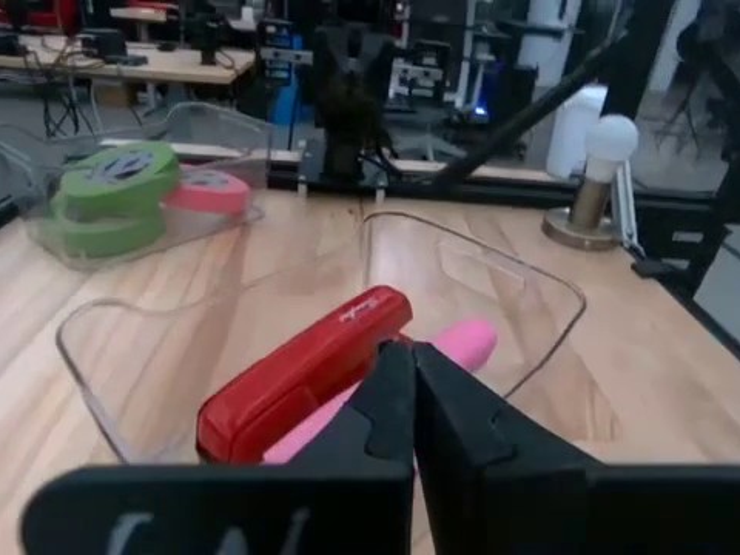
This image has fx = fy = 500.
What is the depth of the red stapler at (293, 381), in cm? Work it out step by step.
Actual size ≈ 16.7 cm
Edges: (202, 456), (401, 294)
Size in pixels = √((401 − 202)² + (456 − 294)²) = 257 px
Depth = focal length × actual size ÷ size in pixels = 500 × 16.7 ÷ 257 = 32.5 cm
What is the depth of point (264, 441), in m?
0.276
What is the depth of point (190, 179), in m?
0.550
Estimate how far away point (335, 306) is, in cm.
45.6
